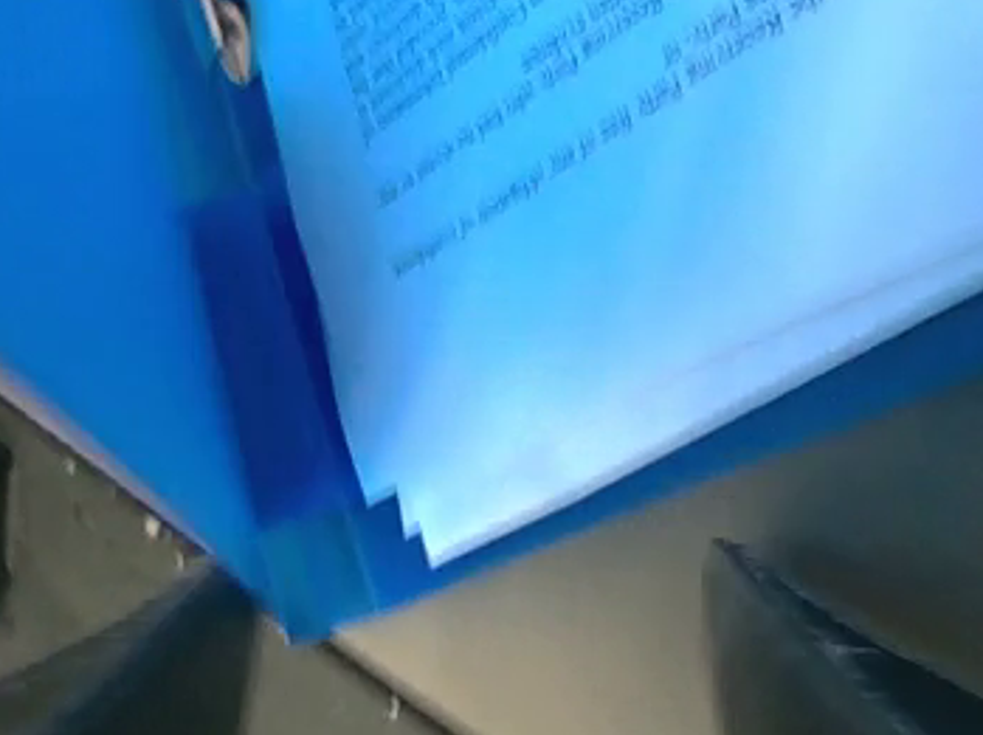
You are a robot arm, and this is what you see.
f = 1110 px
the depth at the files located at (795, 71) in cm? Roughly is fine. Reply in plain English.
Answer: The photo places the files located at (795, 71) at a depth of 14 cm.
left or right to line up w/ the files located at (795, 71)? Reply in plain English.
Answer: Aligning the TCP with the files located at (795, 71) requires a shift to the right.
